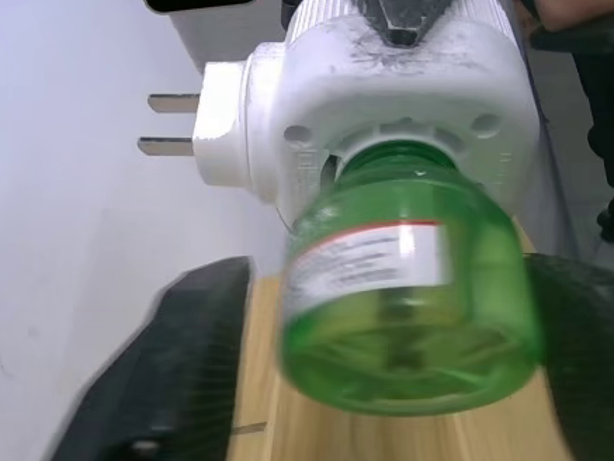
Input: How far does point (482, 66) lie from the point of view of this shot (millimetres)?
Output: 96 millimetres
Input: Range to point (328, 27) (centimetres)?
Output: 10.4 centimetres
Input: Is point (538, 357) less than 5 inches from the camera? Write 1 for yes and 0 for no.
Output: 1
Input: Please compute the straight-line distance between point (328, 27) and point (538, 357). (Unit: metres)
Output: 0.069 metres
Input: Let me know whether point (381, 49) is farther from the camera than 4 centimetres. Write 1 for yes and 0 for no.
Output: 1
